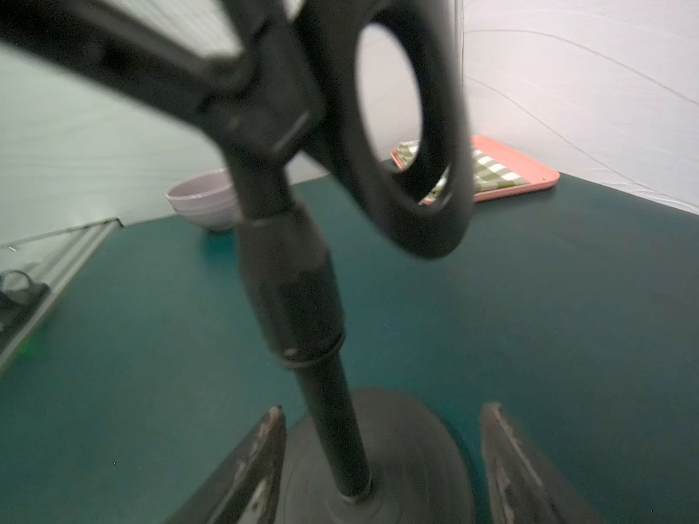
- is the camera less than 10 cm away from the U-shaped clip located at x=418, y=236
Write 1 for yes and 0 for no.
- 1
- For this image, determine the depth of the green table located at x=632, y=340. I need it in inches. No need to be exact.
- 8 in
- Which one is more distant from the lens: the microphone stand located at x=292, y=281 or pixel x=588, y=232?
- pixel x=588, y=232
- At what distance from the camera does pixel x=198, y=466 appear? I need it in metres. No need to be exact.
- 0.20 m
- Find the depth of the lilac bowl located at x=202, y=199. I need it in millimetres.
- 440 mm
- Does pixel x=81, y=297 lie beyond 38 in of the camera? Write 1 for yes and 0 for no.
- 0
